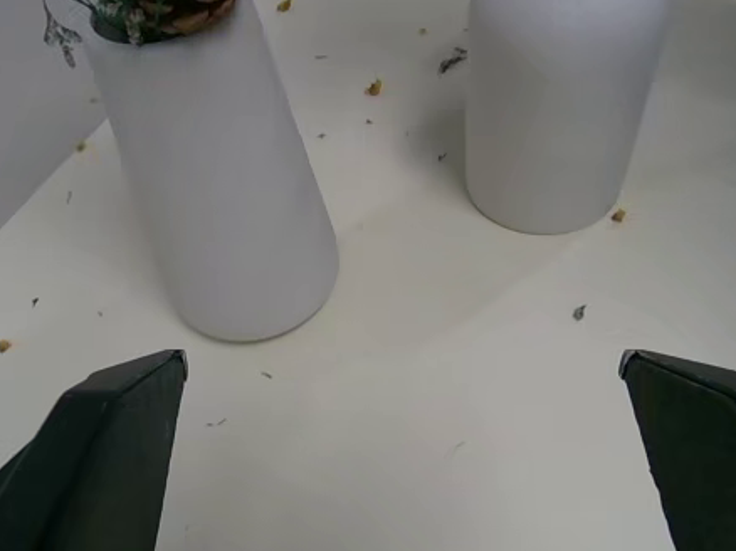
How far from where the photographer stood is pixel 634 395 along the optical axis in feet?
0.33

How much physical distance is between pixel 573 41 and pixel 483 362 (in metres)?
0.12

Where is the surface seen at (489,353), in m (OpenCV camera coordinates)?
(0.050, 0.032, 0.272)

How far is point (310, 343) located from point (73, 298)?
0.12 m

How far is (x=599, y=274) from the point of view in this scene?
293mm

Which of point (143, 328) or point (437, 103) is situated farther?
point (437, 103)

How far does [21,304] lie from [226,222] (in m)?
0.14

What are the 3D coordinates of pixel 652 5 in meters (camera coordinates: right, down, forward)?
(0.101, -0.095, 0.245)

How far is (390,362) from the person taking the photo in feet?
0.90

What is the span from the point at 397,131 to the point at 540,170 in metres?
0.11

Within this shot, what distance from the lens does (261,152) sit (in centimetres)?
22.7

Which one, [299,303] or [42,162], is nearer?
[299,303]

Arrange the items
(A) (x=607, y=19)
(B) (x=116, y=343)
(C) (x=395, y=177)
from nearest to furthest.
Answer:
(A) (x=607, y=19), (B) (x=116, y=343), (C) (x=395, y=177)

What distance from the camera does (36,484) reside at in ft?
0.20

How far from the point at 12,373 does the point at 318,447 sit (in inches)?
5.74

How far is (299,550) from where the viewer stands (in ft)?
0.74

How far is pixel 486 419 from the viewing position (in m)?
0.25

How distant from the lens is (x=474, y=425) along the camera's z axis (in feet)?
0.82

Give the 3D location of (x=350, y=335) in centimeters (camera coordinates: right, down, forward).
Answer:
(-0.8, 2.6, 28.4)

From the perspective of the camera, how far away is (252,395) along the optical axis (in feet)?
0.88

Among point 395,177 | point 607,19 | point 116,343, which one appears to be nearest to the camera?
point 607,19

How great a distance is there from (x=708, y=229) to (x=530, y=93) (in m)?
0.11

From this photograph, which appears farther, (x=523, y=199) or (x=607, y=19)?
(x=523, y=199)
